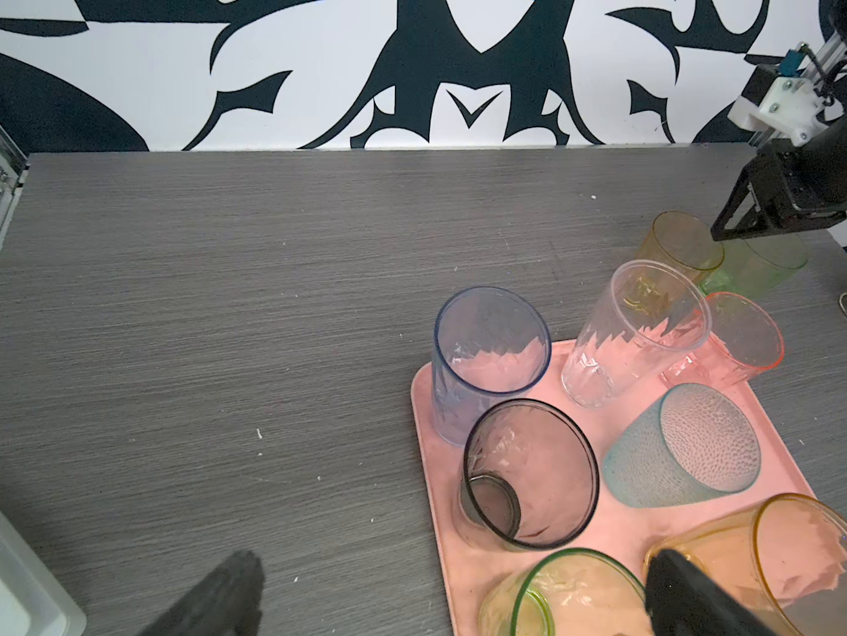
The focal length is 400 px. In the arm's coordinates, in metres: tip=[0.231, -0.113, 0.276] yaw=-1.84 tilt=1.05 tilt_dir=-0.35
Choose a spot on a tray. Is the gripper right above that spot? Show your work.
Tray: at (623, 532)
Going straight down, the gripper lands at: (399, 615)
Offset right in the image ≈ 0.200 m
Offset up in the image ≈ 0.058 m
Image right, in the arm's axes = (cos(yaw), sin(yaw)) = (cos(-1.84), sin(-1.84)) = (-0.266, -0.964)
Image up, in the arm's axes = (-sin(yaw), cos(yaw)) = (0.964, -0.266)
Move = offset right × image right + offset up × image up = 0.200 × (-0.266, -0.964) + 0.058 × (0.964, -0.266) = (0.003, -0.208) m
Target = tip + move = (0.231, -0.113) + (0.003, -0.208) = (0.234, -0.321) m
Distance to move = √(0.003² + (-0.208)²) = 0.208 m
Lined up (within 0.02 m)? 0.208 ≥ 0.02, so no
